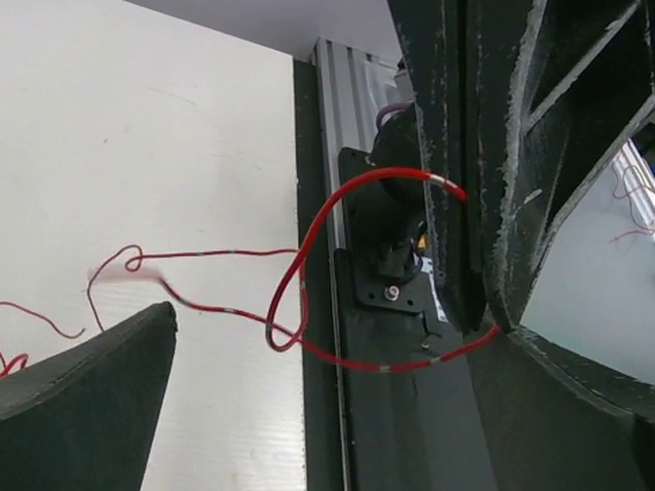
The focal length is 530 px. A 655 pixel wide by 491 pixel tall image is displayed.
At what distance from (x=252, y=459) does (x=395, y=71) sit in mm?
557

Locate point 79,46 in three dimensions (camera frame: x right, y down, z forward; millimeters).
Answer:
(-246, -197, 525)

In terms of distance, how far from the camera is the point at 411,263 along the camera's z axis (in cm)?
51.4

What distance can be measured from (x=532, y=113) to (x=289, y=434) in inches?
13.16

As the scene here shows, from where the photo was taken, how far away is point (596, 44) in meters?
0.113

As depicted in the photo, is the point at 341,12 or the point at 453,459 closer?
the point at 453,459

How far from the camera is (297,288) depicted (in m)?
0.465

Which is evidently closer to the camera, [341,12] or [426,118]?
[426,118]

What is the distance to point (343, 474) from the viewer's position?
387mm

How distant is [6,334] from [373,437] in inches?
10.65

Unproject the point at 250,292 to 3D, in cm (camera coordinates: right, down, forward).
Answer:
(-6.4, 3.9, 44.2)

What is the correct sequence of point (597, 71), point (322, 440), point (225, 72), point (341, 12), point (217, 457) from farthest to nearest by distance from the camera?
point (341, 12) > point (225, 72) > point (322, 440) > point (217, 457) > point (597, 71)

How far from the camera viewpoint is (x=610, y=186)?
0.800m

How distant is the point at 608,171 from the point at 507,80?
839mm

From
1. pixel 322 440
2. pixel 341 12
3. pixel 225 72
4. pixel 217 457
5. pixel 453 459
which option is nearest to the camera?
pixel 217 457

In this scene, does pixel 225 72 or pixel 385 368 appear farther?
pixel 225 72

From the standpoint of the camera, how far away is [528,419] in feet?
0.338

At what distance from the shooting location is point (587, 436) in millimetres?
80

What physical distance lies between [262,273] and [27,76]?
279 mm

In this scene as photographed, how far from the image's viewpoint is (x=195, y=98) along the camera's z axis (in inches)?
21.66

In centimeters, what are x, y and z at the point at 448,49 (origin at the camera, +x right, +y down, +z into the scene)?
(2.3, -3.7, 10.0)

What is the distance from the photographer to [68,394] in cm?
8.7

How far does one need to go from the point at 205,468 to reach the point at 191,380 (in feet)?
0.203
